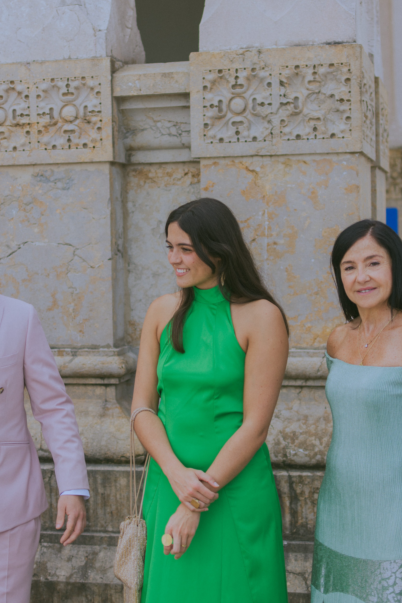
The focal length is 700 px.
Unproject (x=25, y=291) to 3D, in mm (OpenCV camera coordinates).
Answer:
(-837, -50, 3327)

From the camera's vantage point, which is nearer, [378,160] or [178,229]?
[178,229]

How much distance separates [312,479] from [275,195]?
4.08 ft

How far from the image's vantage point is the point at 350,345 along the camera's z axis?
7.14 ft

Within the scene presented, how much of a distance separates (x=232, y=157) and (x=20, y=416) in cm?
148

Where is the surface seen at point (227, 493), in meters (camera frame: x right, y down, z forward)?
(0.08, 0.58, 2.14)

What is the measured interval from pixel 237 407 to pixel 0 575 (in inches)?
36.0

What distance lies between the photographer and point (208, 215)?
7.10ft

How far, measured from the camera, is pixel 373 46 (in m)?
3.45

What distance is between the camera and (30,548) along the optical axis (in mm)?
2305

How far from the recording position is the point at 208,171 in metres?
3.12

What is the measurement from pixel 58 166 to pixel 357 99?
1391mm

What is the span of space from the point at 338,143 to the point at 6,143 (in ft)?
5.05

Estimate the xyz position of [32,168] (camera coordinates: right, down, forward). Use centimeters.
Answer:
(-80, -63, 328)

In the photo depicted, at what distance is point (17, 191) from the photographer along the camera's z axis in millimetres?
3306

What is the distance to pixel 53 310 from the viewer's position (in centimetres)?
330

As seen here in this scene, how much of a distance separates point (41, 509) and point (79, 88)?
1.87 metres

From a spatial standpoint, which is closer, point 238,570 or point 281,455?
point 238,570

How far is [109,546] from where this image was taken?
312 cm

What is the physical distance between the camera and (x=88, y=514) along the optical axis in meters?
3.18
